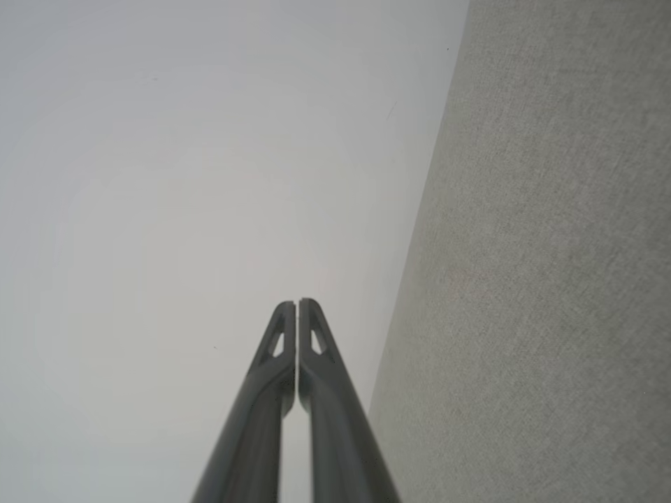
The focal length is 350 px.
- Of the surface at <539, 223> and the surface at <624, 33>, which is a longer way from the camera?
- The surface at <539, 223>.
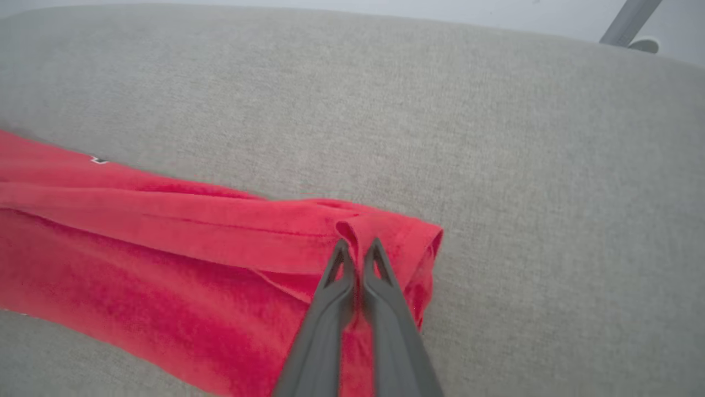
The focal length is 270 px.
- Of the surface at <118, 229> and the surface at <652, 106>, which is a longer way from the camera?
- The surface at <652, 106>.
